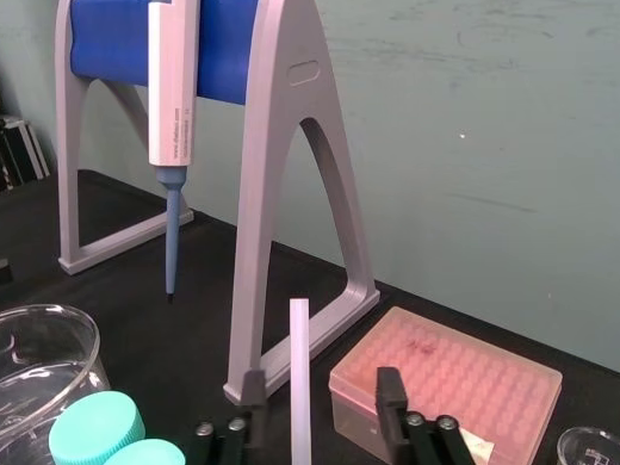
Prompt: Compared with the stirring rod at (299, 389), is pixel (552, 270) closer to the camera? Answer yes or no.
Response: no

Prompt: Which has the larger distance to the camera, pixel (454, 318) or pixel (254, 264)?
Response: pixel (454, 318)

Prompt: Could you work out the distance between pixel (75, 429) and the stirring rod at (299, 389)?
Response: 9.3 cm

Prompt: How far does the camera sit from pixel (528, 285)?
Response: 66.8 cm

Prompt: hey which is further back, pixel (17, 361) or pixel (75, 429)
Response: pixel (17, 361)

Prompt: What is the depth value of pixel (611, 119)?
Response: 51.9 cm

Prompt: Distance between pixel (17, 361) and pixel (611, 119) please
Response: 59.4 cm

